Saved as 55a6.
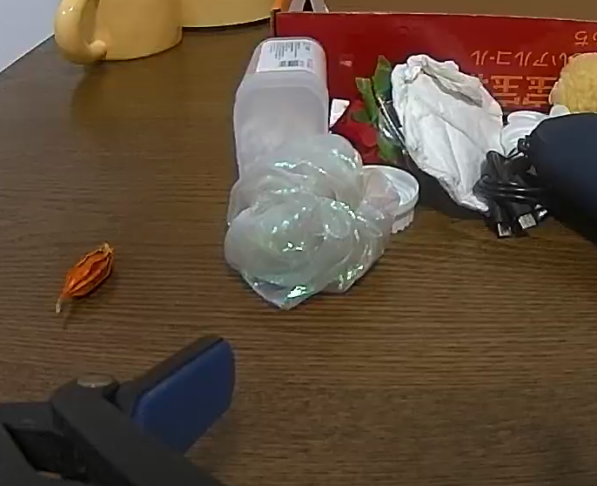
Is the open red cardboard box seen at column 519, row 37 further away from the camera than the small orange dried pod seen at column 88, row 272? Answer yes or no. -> yes
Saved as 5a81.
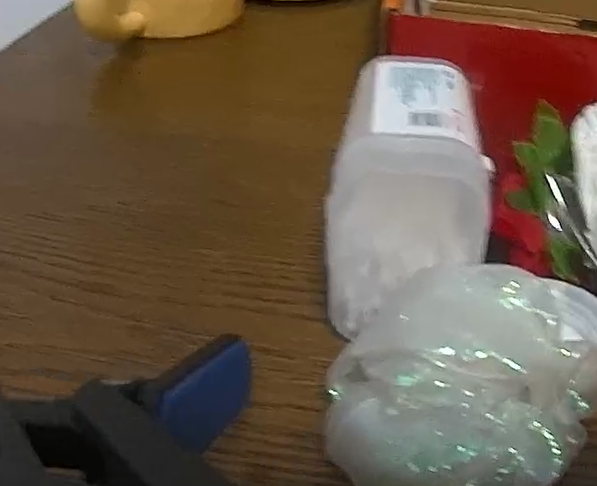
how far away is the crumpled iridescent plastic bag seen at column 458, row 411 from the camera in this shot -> 12.8 cm
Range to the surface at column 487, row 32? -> 23.4 cm
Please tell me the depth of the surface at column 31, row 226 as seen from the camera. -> 26.0 cm
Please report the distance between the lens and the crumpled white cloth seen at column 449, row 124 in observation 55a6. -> 31.8 cm
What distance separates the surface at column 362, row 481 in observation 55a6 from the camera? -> 19.1 cm
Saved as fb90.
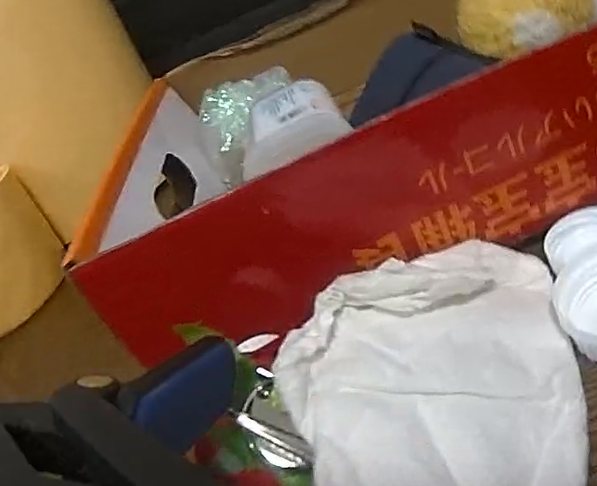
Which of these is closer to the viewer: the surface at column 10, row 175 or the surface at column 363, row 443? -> the surface at column 363, row 443
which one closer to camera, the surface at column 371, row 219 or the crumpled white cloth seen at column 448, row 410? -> the crumpled white cloth seen at column 448, row 410
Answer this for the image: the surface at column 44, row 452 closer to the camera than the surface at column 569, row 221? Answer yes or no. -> yes
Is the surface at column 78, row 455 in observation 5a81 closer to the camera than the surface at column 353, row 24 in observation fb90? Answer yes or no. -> yes
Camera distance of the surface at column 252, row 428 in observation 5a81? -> 18.2 cm
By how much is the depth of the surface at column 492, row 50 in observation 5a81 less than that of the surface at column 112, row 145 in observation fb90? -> 19.6 cm
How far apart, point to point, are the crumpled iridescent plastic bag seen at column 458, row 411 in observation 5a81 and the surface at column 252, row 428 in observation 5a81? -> 7.3 cm
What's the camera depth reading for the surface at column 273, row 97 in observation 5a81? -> 34.2 cm
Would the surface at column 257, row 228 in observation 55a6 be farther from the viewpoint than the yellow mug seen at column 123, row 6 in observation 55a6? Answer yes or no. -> no
